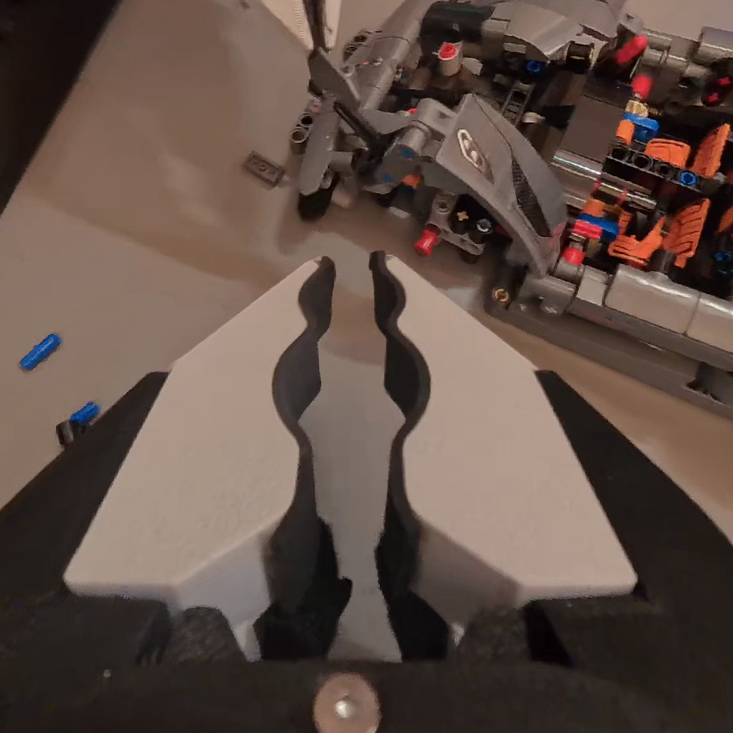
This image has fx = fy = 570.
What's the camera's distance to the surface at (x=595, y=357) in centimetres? The surface at (x=595, y=357) sits about 21.1 centimeters away.
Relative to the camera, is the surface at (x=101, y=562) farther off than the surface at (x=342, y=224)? Nope.
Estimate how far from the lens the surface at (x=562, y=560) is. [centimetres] About 6.9 centimeters.
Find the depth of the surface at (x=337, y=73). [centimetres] Around 14.6 centimeters.
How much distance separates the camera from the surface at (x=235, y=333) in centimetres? Estimated at 10.2 centimeters.
